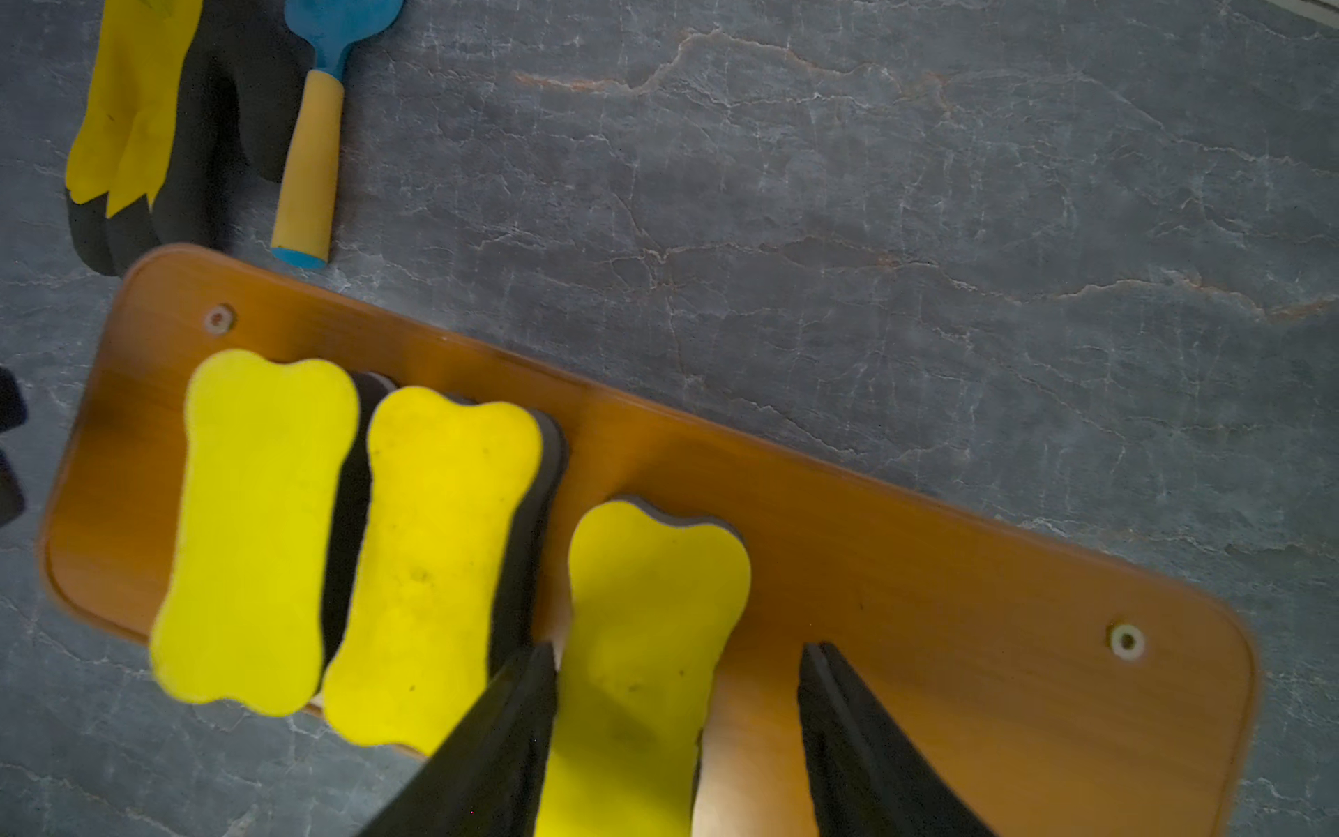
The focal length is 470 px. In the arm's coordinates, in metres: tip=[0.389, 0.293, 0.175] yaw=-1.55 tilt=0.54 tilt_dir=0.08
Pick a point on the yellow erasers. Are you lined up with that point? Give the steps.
Yellow erasers: at (442, 564)
Where the gripper would land: (674, 675)
Gap right in the image ≈ -0.049 m
Gap up in the image ≈ 0.020 m
Image right, in the arm's axes = (cos(yaw), sin(yaw)) = (cos(-1.55), sin(-1.55)) = (0.021, -1.000)
Image up, in the arm's axes = (-sin(yaw), cos(yaw)) = (1.000, 0.021)
Move = gap right * image right + gap up * image up = -0.049 * (0.021, -1.000) + 0.020 * (1.000, 0.021) = (0.019, 0.049) m
Goal = tip + move = (0.389, 0.293) + (0.019, 0.049) = (0.408, 0.342) m
Length of the move = sqrt(0.019^2 + 0.049^2) = 0.053 m
Lined up (within 0.02 m)? 0.053 >= 0.02, so no
